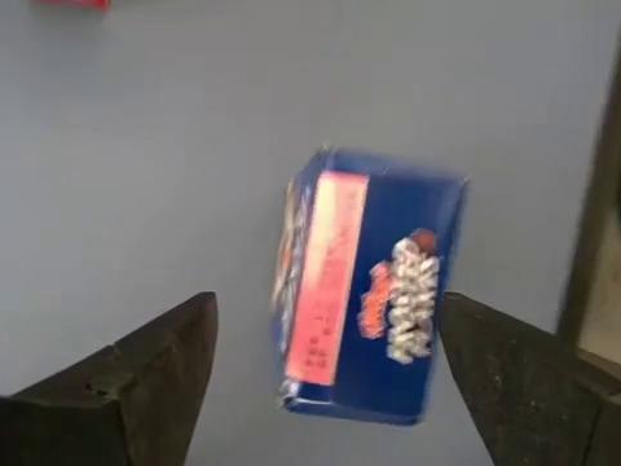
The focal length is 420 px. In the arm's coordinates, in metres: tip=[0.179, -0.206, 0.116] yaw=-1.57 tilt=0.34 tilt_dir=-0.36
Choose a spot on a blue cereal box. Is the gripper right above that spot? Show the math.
Blue cereal box: pixel (373, 285)
Where the gripper would land: (330, 309)
Gap right in the image ≈ 0.011 m
Gap up in the image ≈ 0.007 m
Image right, in the arm's axes = (cos(yaw), sin(yaw)) = (cos(-1.57), sin(-1.57)) = (0.001, -1.000)
Image up, in the arm's axes = (-sin(yaw), cos(yaw)) = (1.000, 0.001)
Move = gap right × image right + gap up × image up = 0.011 × (0.001, -1.000) + 0.007 × (1.000, 0.001) = (0.007, -0.011) m
Target = tip + move = (0.179, -0.206) + (0.007, -0.011) = (0.186, -0.217) m
Distance to move = √(0.007² + (-0.011)²) = 0.013 m
Lined up (within 0.02 m)? 0.013 < 0.02, so yes
